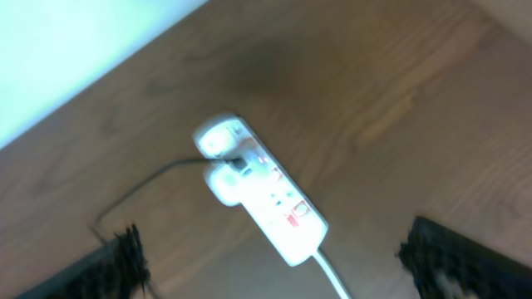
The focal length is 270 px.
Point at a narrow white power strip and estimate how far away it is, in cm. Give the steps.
Pixel: (250, 182)
Opposite edges: (259, 225), (301, 190)
Apparent size = sqrt((301 - 259)^2 + (225 - 190)^2) = 55 px
Real size: about 7.0 cm
Distance = focal length * real size / apparent size = 270 * 7.0 / 55 = 34.4 cm
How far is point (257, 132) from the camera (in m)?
0.397
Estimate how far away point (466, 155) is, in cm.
35.5
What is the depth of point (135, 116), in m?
0.426
